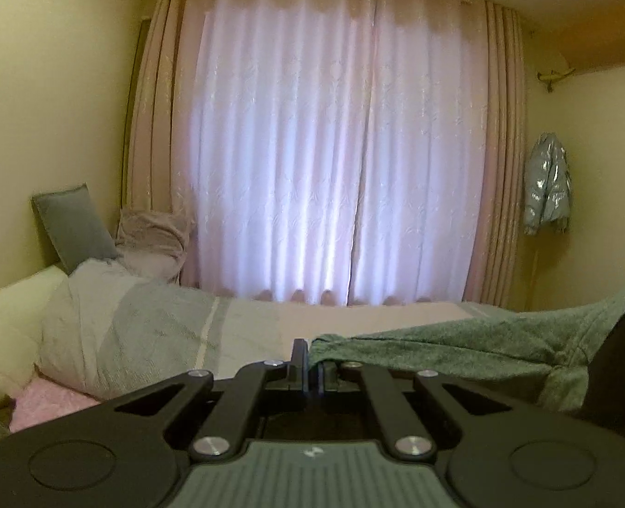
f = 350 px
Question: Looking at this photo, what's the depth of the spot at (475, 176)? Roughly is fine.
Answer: 1917 millimetres

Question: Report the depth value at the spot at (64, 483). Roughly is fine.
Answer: 39 millimetres

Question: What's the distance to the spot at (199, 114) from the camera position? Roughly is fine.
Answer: 1744 millimetres

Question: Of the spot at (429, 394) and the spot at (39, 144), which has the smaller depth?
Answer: the spot at (429, 394)

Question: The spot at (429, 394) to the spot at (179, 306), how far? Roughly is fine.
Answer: 1195 millimetres

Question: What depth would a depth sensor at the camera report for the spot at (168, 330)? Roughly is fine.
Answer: 1019 millimetres

